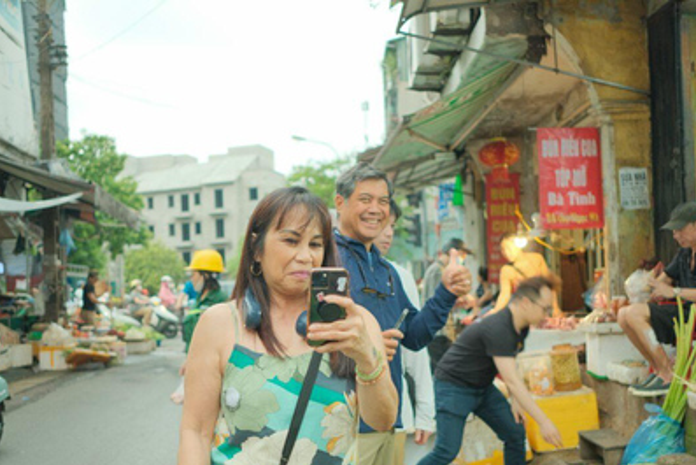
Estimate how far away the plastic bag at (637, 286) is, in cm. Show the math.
Edges: (637, 269), (637, 303)
Real size ≈ 33.4 cm
Apparent size = 303 - 269 = 34 px
Focal length ≈ 690 px
Depth = focal length × real size / apparent size = 690 × 33.4 / 34 = 677.8 cm
